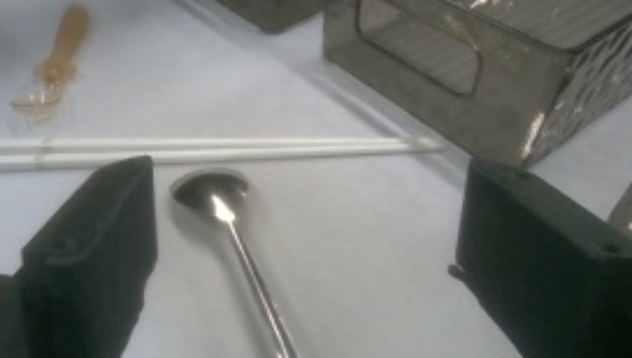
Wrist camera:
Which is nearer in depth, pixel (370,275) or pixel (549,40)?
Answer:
Pixel (370,275)
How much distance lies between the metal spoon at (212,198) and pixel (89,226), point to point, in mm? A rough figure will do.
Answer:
171 mm
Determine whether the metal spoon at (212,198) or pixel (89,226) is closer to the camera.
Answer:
Pixel (89,226)
